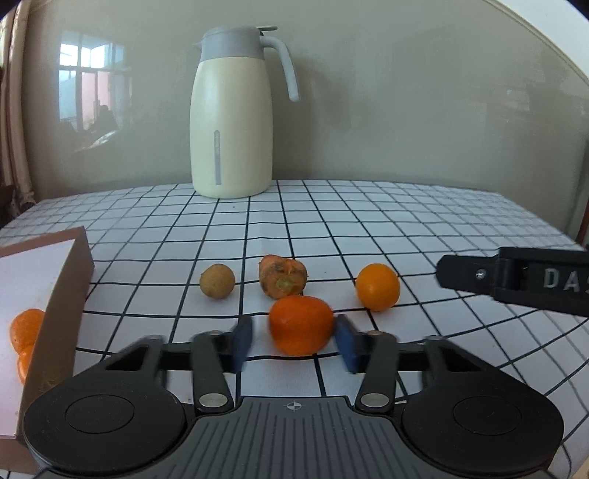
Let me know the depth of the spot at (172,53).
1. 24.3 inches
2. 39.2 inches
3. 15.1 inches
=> 3. 15.1 inches
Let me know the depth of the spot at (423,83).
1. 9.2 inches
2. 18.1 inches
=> 2. 18.1 inches
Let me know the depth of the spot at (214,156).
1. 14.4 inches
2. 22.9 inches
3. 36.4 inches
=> 1. 14.4 inches
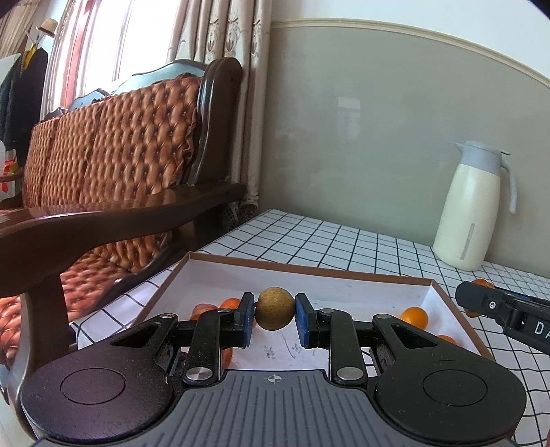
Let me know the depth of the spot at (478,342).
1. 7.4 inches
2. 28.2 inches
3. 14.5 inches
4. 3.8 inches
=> 1. 7.4 inches
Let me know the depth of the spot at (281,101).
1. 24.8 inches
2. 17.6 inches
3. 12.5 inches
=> 1. 24.8 inches
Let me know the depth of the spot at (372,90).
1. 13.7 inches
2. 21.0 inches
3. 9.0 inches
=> 2. 21.0 inches
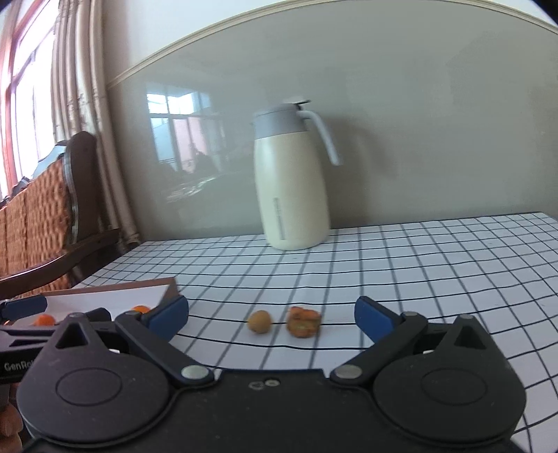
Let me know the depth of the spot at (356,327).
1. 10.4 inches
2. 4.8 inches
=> 1. 10.4 inches
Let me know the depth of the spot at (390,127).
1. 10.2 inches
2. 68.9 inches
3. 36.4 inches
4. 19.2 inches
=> 4. 19.2 inches
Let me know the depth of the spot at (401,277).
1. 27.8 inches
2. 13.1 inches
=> 2. 13.1 inches
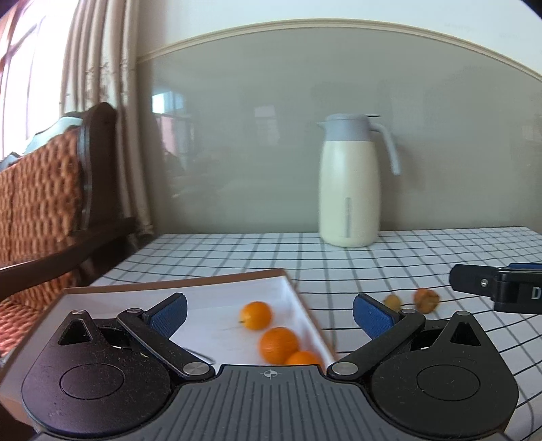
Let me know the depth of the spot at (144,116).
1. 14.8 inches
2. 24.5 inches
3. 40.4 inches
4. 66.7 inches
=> 2. 24.5 inches
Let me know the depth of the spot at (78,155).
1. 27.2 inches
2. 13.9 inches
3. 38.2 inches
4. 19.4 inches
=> 4. 19.4 inches
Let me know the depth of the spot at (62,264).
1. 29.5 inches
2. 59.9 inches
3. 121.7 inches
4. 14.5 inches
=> 4. 14.5 inches
